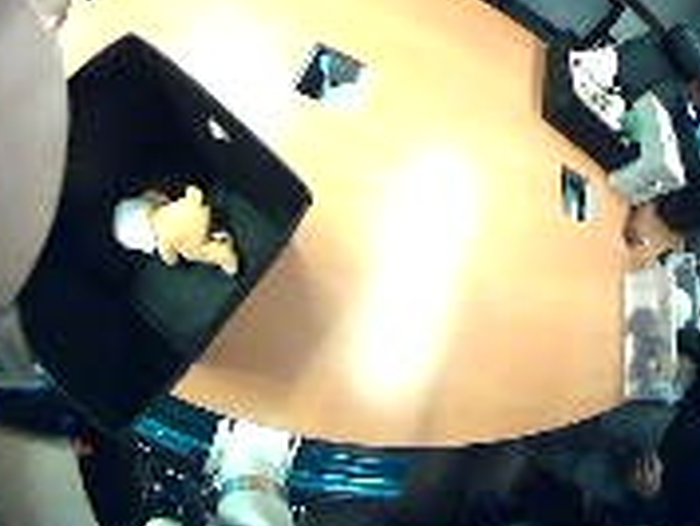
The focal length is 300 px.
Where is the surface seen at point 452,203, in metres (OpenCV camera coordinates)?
(0.224, -0.118, 0.623)

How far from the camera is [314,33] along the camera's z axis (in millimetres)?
560

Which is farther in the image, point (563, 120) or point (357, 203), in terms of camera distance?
point (563, 120)

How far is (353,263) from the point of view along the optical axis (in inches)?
22.06

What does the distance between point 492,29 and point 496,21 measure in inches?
2.89

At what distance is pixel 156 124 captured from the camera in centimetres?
35.2

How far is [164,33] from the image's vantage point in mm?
465

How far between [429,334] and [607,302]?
24.69 inches

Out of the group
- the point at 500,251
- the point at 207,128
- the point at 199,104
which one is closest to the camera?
the point at 199,104

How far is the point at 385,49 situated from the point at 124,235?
2.302 feet

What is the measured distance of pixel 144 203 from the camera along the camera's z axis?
40.5 cm

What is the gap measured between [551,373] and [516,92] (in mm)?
791

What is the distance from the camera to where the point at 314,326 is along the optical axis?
536 mm

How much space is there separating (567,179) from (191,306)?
982 millimetres

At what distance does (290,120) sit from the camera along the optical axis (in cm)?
54.0

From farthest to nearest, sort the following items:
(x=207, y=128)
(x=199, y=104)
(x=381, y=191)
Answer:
(x=381, y=191)
(x=207, y=128)
(x=199, y=104)

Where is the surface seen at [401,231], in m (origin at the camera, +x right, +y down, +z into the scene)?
(0.101, -0.059, 0.587)

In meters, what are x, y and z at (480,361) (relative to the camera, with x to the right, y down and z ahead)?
(0.262, 0.222, 0.616)

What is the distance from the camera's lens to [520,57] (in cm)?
74.8

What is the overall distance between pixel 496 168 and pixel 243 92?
2.043 ft

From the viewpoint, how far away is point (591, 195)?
0.77 m

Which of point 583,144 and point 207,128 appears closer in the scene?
point 207,128
